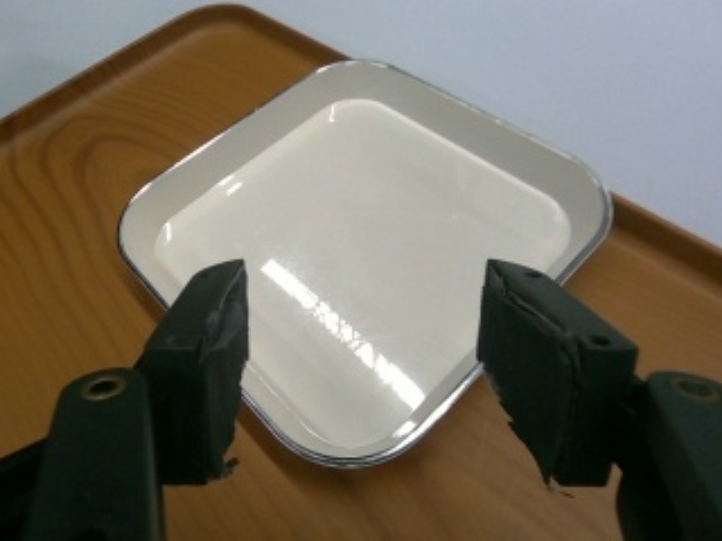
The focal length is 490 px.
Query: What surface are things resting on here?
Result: They are resting on a brown tray with a wood-grain look and a raised edge.
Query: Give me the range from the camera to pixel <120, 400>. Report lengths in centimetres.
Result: 6.4
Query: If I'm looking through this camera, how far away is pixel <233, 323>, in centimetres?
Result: 8.6
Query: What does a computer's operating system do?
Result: It manages the computer's hardware and lets other programs run on it.
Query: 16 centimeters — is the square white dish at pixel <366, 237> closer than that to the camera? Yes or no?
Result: No
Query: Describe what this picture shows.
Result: An empty, shallow off-white square dish with a shiny metal rim sits on a brown wood-grain tray, with the dark jaws of a gripper in the foreground.
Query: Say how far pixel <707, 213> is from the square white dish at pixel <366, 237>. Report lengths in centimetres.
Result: 13.2
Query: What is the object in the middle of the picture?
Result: It is a shallow, off-white square dish with rounded corners and a shiny rim.
